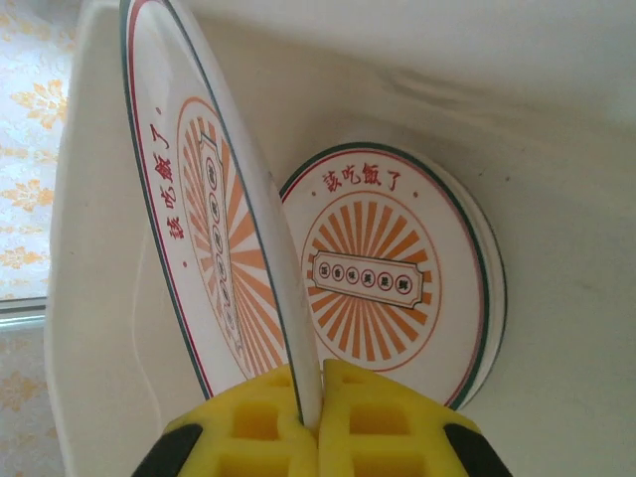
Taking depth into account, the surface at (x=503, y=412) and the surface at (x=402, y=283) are 0.088 metres apart.
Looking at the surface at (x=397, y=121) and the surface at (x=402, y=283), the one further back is the surface at (x=397, y=121).
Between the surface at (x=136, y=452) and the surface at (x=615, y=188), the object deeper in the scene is the surface at (x=136, y=452).
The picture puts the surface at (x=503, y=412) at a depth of 0.209 metres.
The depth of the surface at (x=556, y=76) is 0.195 metres.
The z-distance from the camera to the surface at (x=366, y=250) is 0.237 metres.
